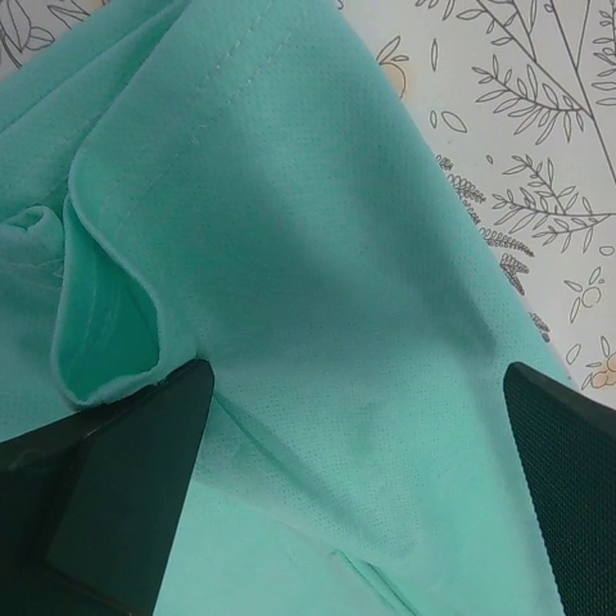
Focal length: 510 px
How far to go forward till I'm level with the floral-printed table cover located at (601, 134)? Round it.
Answer: 0.06 metres
What's the camera depth reading for the teal cloth located at (204, 180)? Round it.
Answer: 0.13 metres
From the wrist camera, does the teal cloth located at (204, 180) show up left or right of the gripper?
Answer: left
If I wanted my jaws lined up with the floral-printed table cover located at (601, 134), how far would I slide sideways? Round it.
Answer: 0.07 metres right
